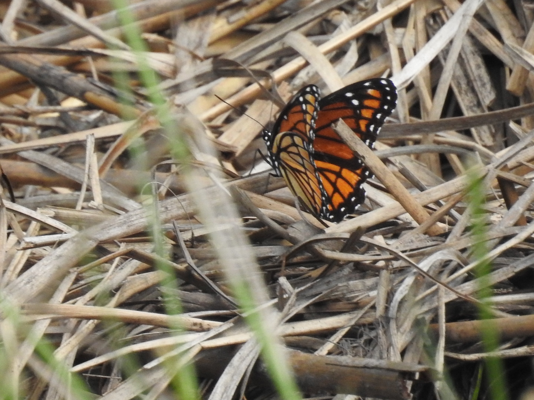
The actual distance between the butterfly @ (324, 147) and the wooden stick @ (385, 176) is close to 56 millimeters.
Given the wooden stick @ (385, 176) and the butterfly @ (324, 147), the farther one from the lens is the butterfly.
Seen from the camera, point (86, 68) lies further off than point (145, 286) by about 102 millimeters.
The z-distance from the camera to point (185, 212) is 257 millimeters.
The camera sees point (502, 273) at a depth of 235 millimeters.
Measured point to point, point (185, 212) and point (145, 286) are 26 millimeters apart.
